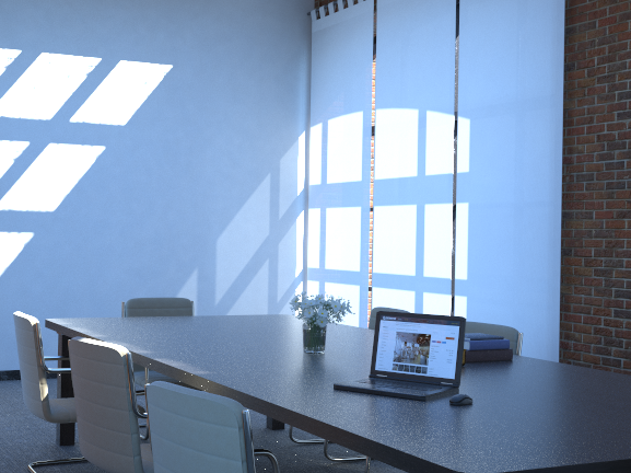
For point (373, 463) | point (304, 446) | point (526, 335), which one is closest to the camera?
point (373, 463)

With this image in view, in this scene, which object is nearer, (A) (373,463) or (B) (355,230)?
(A) (373,463)

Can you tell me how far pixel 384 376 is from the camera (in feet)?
13.4

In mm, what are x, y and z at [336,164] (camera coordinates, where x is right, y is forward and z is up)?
(205, 9776, 722)

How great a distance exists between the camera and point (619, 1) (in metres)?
6.64

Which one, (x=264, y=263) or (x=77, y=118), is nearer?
(x=77, y=118)

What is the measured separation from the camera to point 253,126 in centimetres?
1006

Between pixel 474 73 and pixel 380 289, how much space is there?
2.24 meters

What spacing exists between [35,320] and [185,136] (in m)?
4.78

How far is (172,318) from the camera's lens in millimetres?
6623

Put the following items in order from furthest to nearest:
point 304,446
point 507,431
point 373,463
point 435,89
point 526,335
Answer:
point 435,89 > point 526,335 > point 304,446 > point 373,463 > point 507,431

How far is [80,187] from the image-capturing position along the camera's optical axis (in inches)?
362

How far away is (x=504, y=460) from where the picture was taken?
2.57 meters

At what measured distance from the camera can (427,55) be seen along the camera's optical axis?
844 centimetres

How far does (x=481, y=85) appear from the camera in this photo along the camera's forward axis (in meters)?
7.78

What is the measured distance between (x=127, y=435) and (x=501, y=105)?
4.61 m

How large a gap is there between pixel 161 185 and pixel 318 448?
402cm

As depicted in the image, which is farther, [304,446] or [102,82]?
[102,82]

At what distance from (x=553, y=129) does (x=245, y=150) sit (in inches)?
151

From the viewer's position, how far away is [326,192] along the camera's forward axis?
32.6 feet

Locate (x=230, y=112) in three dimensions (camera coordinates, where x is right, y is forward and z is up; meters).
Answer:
(-0.88, 9.93, 1.28)

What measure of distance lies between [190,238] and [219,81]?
1631 mm

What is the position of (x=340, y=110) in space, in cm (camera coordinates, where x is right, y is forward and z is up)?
(25, 972, 126)
